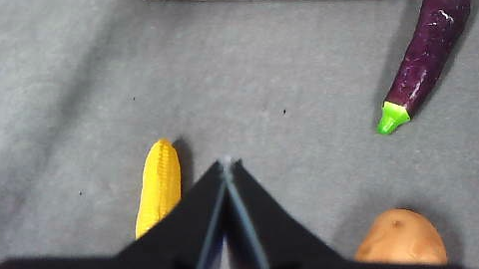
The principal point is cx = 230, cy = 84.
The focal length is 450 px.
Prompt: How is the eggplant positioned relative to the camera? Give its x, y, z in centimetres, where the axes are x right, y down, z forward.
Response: 20.2, -7.0, 42.6

